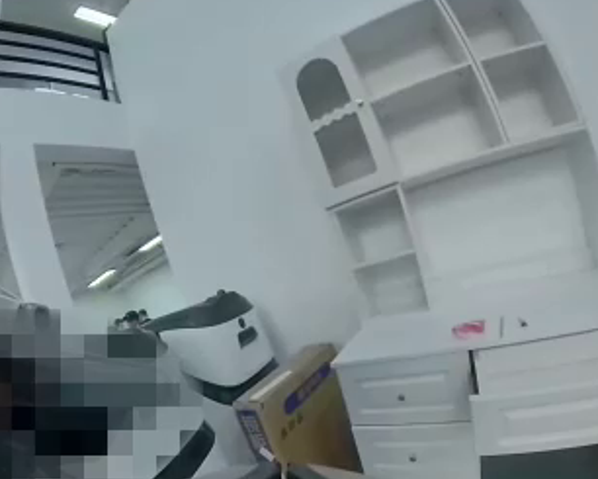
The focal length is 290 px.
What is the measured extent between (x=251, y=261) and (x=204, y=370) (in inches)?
29.04

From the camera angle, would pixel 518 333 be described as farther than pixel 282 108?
No

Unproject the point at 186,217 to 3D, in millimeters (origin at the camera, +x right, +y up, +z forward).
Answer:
(-757, 166, 1960)

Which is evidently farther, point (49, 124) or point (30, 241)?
point (49, 124)

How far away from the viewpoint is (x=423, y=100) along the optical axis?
120.8 centimetres

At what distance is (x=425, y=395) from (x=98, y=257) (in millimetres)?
5932

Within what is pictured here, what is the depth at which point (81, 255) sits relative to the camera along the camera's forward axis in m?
4.380

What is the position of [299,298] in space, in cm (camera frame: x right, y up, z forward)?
(0.7, -31.8, 159.4)

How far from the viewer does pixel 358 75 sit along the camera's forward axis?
112.8 cm

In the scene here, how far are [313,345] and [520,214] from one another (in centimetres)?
115.5

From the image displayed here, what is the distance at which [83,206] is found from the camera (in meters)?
2.920

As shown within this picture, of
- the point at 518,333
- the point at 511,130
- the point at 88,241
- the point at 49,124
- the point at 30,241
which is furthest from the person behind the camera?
the point at 88,241

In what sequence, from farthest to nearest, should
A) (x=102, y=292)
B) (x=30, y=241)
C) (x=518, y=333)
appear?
(x=102, y=292)
(x=30, y=241)
(x=518, y=333)

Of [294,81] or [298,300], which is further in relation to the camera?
[298,300]

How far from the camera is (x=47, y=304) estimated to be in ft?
4.183

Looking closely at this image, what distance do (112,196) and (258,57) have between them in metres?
2.374

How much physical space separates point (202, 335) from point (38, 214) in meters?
1.264

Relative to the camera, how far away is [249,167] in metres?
1.701

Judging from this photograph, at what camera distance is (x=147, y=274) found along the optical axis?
504.6cm

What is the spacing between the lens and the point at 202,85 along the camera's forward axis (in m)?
1.829

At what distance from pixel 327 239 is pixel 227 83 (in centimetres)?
112.9

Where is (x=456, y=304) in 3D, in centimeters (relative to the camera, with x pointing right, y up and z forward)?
(62.3, -22.9, 107.4)

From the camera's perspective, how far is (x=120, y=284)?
563.9cm
